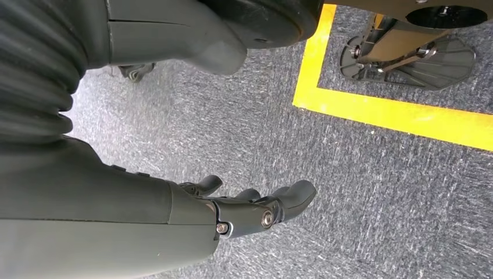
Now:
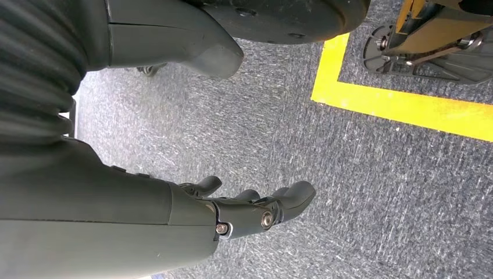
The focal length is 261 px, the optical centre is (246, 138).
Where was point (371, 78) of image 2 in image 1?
[347, 84]
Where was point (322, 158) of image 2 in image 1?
[304, 161]
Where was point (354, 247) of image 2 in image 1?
[335, 247]
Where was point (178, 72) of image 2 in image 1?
[163, 78]
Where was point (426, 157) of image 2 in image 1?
[398, 158]
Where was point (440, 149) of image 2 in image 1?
[411, 150]
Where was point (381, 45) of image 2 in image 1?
[355, 53]
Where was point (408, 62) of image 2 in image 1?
[379, 69]
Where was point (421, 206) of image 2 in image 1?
[394, 205]
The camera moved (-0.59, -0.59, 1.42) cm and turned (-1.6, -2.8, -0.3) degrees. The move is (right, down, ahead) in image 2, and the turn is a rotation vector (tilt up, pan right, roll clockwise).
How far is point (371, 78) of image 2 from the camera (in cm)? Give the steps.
In image 1: (347, 84)
Lens distortion: small
With the camera's turn undone = (347, 84) rotated by (1.6, 2.8, 0.3) degrees = (363, 76)
Shift in x = 363 − 371 = -8 px, too small to triangulate
Depth by eye ≈ 41.5 cm
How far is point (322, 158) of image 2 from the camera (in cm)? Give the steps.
In image 1: (304, 161)
Lens distortion: small
With the camera's turn undone = (304, 161) rotated by (1.6, 2.8, 0.3) degrees = (317, 154)
Shift in x = 317 − 322 = -5 px, too small to triangulate
Depth by eye ≈ 47.4 cm
